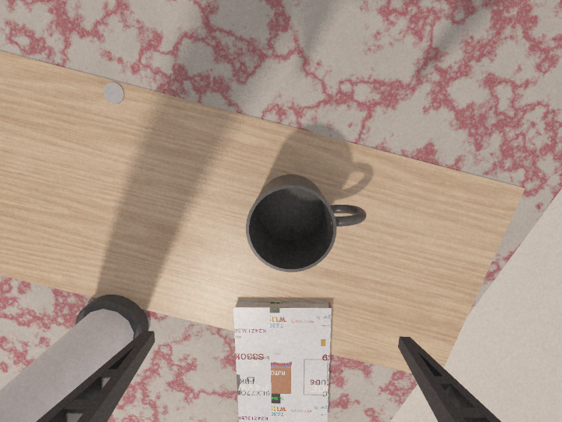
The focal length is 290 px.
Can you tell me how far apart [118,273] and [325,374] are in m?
0.31

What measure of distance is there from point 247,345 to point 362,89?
351mm

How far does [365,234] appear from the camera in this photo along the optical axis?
366mm

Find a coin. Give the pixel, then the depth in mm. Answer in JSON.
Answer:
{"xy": [113, 93], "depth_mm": 333}

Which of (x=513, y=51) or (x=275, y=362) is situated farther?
(x=275, y=362)

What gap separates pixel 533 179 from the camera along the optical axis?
1.136ft

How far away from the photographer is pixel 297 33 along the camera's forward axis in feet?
1.04

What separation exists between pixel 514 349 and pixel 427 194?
51.34 inches

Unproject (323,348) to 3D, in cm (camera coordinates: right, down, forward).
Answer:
(5.7, 18.3, 38.8)

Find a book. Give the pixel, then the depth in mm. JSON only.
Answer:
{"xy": [282, 360], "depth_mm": 395}

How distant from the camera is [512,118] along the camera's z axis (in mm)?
332

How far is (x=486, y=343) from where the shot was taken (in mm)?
1201

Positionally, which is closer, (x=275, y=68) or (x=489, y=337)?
(x=275, y=68)

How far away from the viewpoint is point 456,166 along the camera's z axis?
1.133 ft

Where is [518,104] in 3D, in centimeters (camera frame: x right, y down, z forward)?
(26.8, -12.0, 32.8)

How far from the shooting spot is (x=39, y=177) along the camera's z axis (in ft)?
1.18

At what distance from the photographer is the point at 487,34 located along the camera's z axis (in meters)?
0.31

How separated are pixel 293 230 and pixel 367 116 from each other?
16.1 centimetres

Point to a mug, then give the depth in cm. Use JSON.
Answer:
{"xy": [295, 223], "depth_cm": 36.1}
